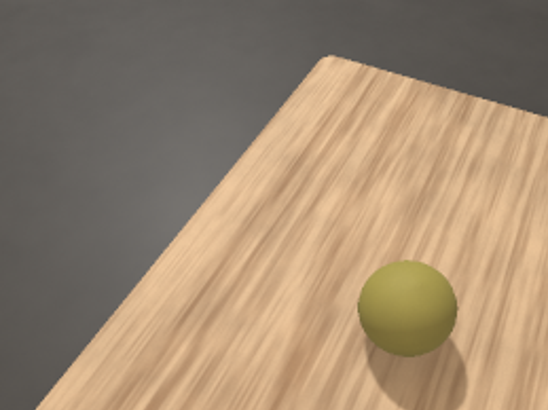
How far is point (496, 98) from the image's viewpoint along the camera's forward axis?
41.6 cm

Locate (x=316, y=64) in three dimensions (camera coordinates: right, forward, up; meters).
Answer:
(0.045, 0.458, 0.135)

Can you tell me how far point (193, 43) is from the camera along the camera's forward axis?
1.612ft

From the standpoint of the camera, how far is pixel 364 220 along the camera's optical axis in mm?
324

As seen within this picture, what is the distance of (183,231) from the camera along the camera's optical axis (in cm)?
32.4

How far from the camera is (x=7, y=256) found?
31.7 centimetres

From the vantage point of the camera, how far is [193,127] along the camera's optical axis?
15.86 inches

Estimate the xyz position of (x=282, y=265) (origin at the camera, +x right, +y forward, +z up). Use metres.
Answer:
(0.007, 0.300, -0.044)

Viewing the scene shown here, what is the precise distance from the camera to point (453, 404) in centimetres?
23.0

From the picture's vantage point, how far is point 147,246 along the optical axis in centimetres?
31.8
